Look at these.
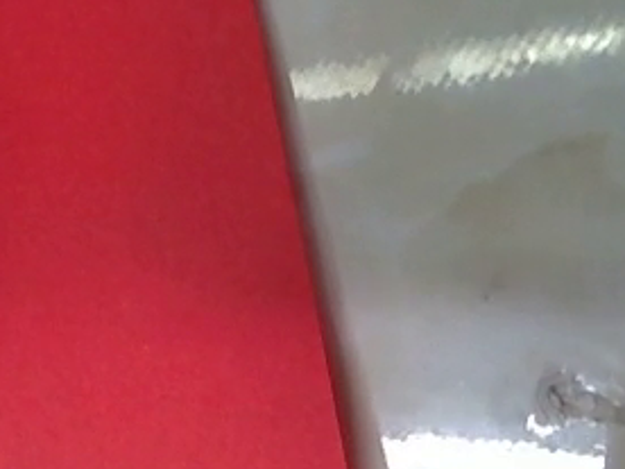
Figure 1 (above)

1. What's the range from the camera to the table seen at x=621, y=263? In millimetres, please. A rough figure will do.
99
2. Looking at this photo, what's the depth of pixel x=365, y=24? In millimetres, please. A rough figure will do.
106
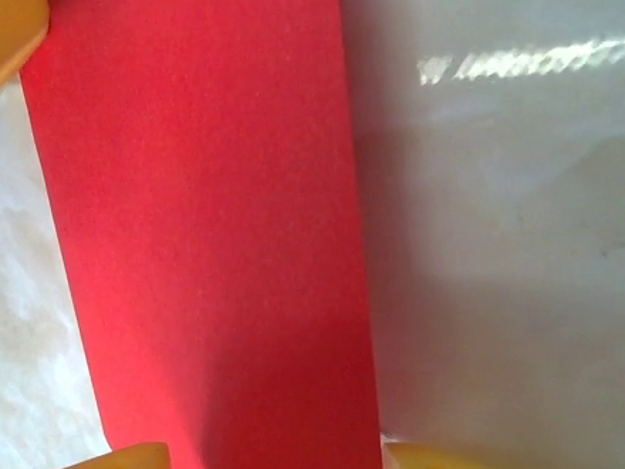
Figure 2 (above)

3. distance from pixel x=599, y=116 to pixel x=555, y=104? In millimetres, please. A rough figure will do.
5
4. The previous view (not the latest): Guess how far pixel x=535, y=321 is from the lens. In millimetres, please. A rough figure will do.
105
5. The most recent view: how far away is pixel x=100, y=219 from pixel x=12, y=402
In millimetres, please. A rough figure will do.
134
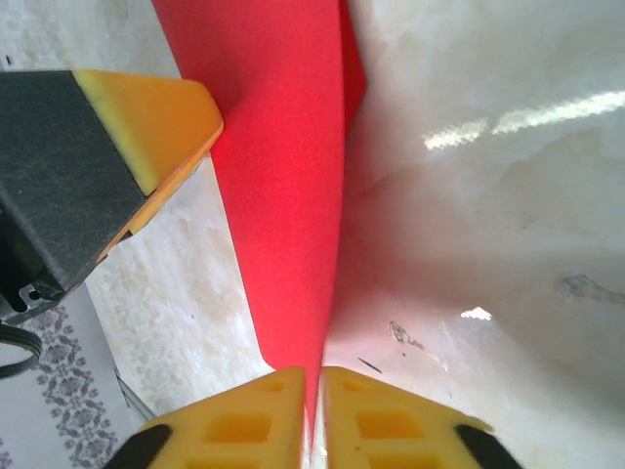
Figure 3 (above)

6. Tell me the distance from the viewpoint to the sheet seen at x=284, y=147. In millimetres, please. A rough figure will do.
124
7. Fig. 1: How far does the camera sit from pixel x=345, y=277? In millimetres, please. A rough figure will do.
116
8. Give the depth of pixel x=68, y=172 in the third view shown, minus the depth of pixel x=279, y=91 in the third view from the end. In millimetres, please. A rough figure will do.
-24
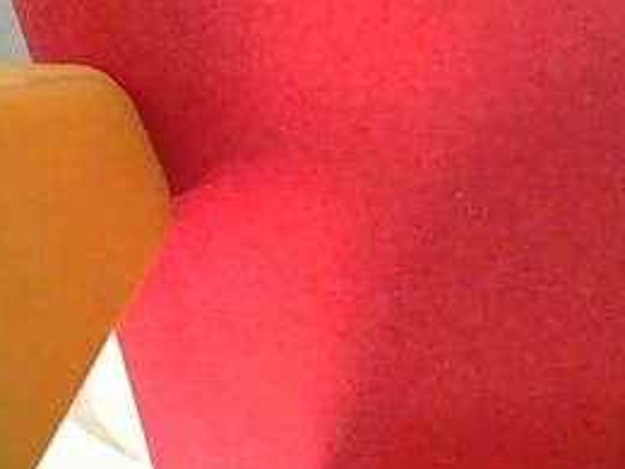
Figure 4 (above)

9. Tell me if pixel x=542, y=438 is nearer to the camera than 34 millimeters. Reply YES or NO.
NO
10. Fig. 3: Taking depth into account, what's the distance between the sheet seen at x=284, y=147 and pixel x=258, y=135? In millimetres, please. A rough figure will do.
13
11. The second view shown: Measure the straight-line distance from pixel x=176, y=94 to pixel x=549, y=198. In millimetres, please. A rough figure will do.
57
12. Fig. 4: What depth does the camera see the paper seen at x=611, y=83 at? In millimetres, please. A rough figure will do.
61
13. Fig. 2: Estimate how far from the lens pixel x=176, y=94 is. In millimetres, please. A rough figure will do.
90
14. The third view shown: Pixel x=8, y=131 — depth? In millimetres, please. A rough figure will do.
83
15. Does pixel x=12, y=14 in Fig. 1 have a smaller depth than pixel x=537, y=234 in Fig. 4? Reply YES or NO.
NO
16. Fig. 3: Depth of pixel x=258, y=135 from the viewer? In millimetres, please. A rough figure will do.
131
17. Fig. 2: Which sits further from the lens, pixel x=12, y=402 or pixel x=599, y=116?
pixel x=12, y=402
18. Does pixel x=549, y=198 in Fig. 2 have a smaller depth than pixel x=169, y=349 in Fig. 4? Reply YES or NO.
YES
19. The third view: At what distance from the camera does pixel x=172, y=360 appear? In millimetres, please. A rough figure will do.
330
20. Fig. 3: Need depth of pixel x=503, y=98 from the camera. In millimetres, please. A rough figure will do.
76
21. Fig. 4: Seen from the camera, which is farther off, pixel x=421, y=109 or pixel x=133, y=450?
pixel x=133, y=450
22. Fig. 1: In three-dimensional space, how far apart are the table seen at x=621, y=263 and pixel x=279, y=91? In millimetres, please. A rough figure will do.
46
